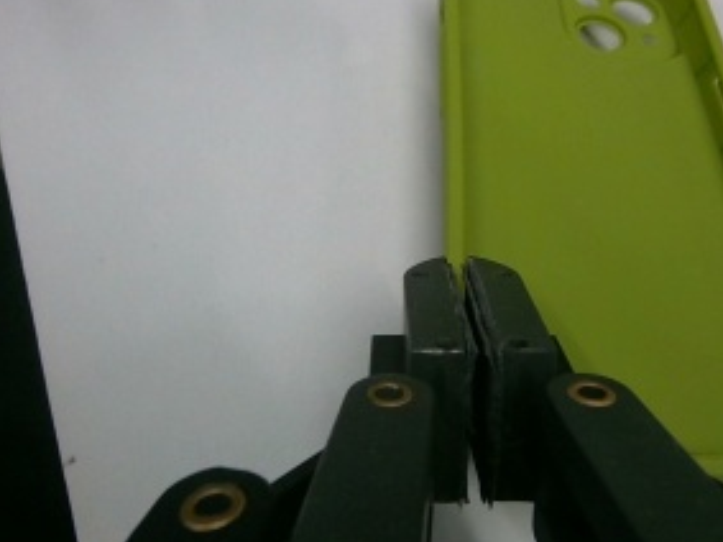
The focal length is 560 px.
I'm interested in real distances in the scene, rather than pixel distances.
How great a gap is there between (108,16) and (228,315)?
108 mm

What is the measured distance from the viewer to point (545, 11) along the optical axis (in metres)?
0.175

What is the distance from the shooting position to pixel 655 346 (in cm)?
11.3

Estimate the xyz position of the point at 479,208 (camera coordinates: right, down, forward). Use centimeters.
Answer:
(2.9, -1.5, 13.5)

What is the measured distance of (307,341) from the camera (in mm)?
124

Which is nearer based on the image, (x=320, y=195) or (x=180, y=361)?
(x=180, y=361)

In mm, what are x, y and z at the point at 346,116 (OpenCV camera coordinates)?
(-4, -43, 156)

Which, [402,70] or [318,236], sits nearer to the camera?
[318,236]

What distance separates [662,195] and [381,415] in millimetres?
114

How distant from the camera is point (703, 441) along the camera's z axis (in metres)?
0.100

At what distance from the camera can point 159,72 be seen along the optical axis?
16.2 cm

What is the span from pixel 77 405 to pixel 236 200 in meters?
0.057

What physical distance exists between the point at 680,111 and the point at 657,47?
0.087ft

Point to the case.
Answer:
(619, 205)

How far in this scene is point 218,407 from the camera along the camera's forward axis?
0.382 ft

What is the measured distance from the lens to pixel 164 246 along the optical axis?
0.134 metres

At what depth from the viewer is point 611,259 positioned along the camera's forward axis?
5.02 inches

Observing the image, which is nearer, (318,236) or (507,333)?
(507,333)
